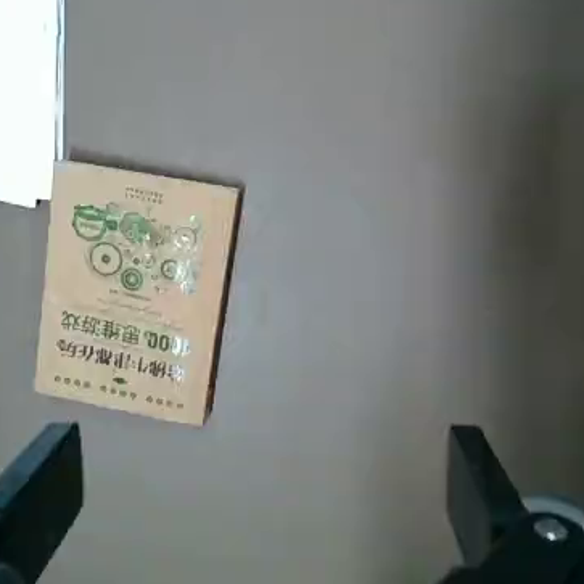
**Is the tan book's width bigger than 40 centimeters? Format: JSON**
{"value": false}

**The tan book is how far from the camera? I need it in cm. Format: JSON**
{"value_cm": 58.1}

